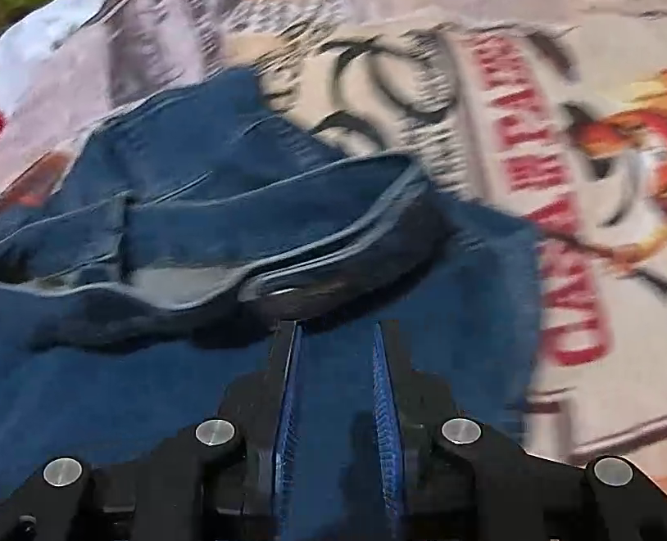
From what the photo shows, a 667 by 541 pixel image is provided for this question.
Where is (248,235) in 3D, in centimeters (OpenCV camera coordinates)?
(-4.4, -1.8, 25.8)

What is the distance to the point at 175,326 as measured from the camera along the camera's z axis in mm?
232

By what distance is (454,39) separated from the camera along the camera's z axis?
0.329m

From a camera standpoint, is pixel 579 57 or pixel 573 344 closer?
pixel 573 344

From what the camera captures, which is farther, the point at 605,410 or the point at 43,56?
the point at 43,56

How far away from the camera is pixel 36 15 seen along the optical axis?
2.417 feet

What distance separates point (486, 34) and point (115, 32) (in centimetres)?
42.6

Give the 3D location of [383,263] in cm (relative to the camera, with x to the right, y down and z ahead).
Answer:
(2.1, -0.3, 20.7)

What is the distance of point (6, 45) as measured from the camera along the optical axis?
729mm

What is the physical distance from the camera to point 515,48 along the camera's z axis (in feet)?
1.065

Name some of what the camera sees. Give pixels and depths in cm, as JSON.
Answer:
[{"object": "printed blanket", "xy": [621, 160], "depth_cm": 27.9}]

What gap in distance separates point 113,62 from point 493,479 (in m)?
0.573

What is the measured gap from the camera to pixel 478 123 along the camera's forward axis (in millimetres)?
289

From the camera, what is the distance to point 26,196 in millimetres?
411

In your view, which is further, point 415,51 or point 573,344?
point 415,51

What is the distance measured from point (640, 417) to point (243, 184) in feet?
0.811

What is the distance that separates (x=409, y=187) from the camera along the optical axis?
7.72 inches

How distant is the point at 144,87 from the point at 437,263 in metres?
0.401
